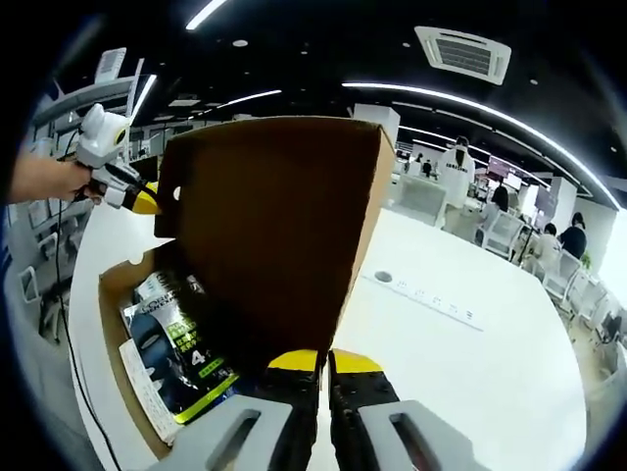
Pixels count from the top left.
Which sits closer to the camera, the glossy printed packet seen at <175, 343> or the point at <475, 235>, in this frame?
the glossy printed packet seen at <175, 343>
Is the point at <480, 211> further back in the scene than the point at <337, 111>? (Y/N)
N
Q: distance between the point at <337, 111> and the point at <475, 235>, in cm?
about 493 cm
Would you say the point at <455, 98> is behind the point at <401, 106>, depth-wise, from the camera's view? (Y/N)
N
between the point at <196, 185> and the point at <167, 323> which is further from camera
the point at <196, 185>
